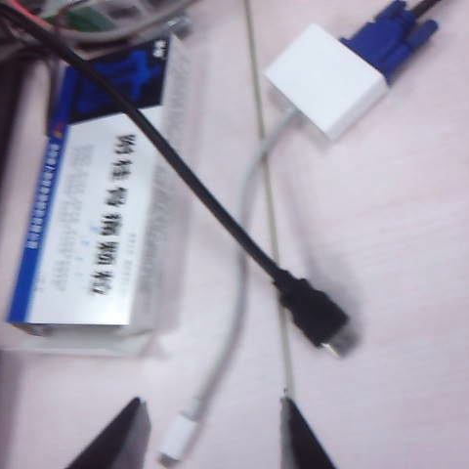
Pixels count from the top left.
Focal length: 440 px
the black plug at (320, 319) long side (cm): 4.4
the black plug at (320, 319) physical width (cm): 1.9
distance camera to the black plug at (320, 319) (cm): 19.6
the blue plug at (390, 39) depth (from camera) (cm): 22.1
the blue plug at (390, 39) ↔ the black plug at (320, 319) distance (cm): 14.2
